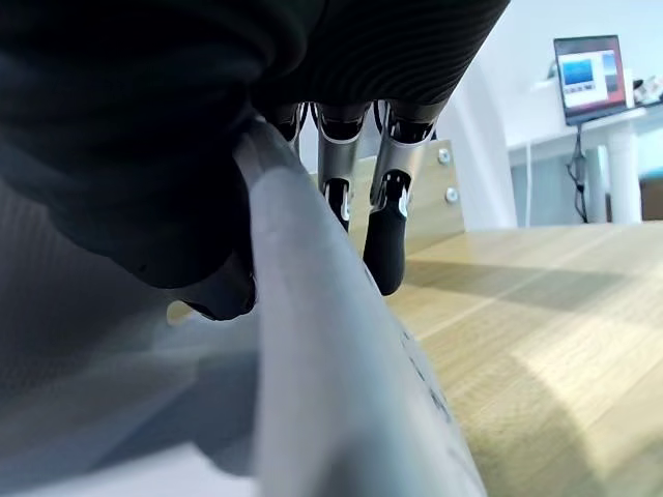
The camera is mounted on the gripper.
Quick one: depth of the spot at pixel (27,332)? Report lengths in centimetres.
15.5 centimetres.
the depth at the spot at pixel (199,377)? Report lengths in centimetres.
15.4 centimetres.
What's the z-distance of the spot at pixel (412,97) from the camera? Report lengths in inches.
3.4 inches.
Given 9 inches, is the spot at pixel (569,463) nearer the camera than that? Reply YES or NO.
YES.
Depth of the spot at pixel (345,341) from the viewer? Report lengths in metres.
0.047 metres.
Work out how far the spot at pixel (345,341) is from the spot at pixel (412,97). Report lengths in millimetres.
71 millimetres.
